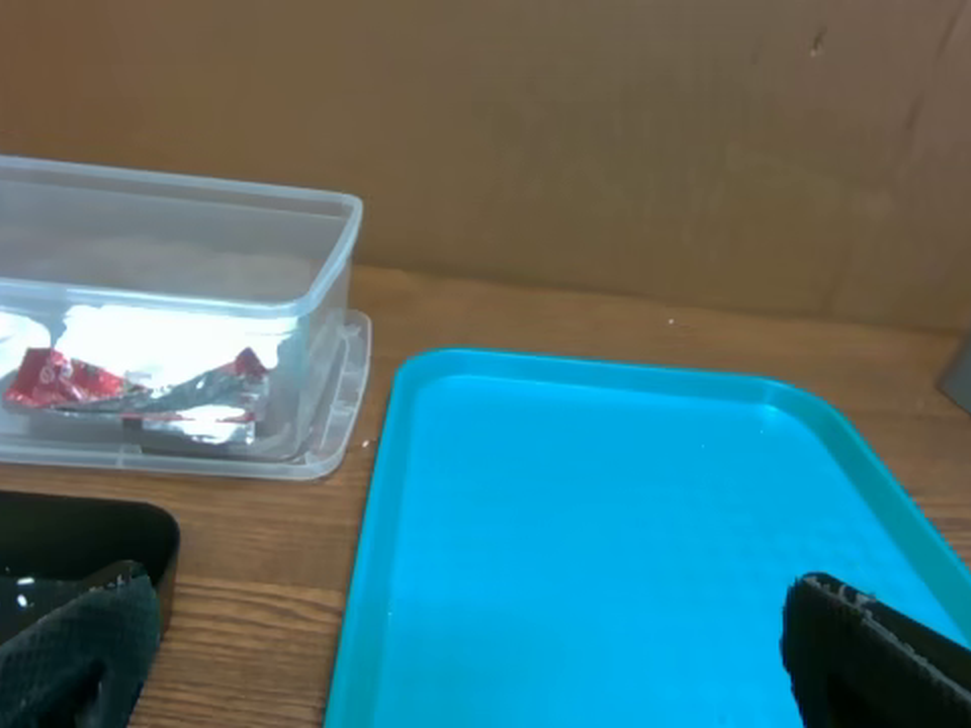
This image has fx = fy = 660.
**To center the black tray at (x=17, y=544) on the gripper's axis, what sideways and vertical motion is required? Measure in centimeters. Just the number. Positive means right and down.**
(-19.2, 11.5)

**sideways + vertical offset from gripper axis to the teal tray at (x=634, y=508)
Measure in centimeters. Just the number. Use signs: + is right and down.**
(8.8, 15.9)

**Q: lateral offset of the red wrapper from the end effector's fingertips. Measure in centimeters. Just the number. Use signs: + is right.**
-20.4

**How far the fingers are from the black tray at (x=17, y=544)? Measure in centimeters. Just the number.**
26.4

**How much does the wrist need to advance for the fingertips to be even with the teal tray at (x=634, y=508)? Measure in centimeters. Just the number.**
22.2

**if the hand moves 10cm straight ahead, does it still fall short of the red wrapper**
yes

